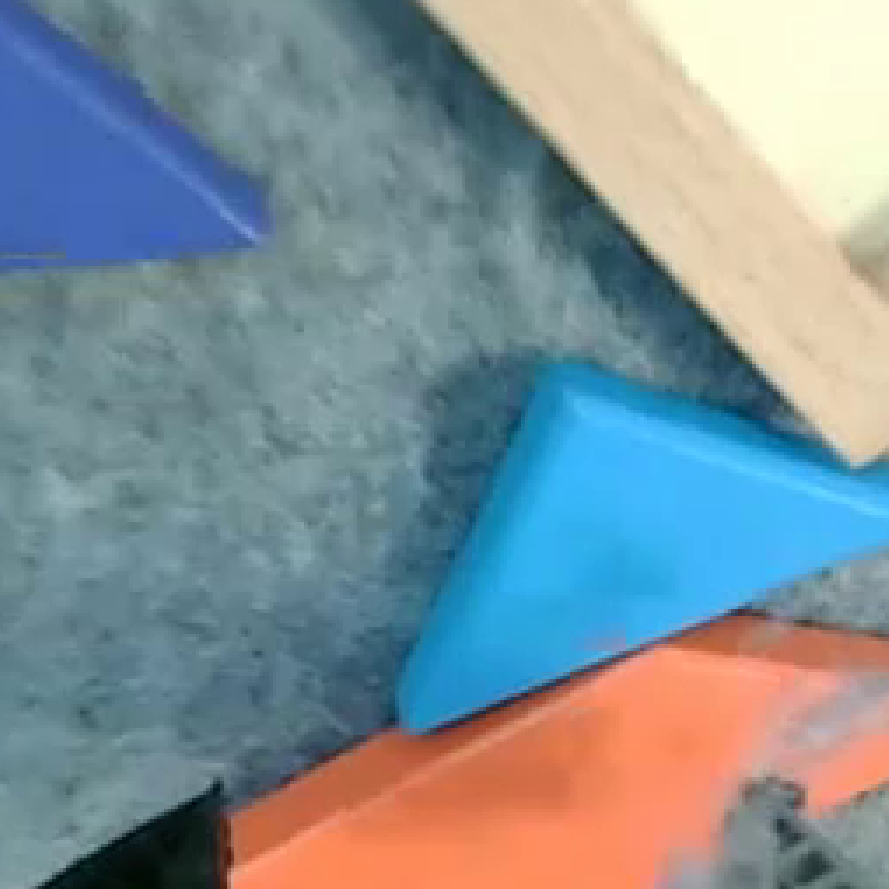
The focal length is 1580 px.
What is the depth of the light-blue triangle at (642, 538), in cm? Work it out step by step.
Actual span: about 2.5 cm
Endpoints: (574, 365), (679, 632)
Span in pixels = sqrt((679 - 574)^2 + (632 - 365)^2) = 287 px
Distance = focal length * actual span / span in pixels = 1580 * 2.5 / 287 = 13.8 cm
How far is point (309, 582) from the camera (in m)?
0.139
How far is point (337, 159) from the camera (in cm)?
11.9
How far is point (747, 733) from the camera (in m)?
0.137
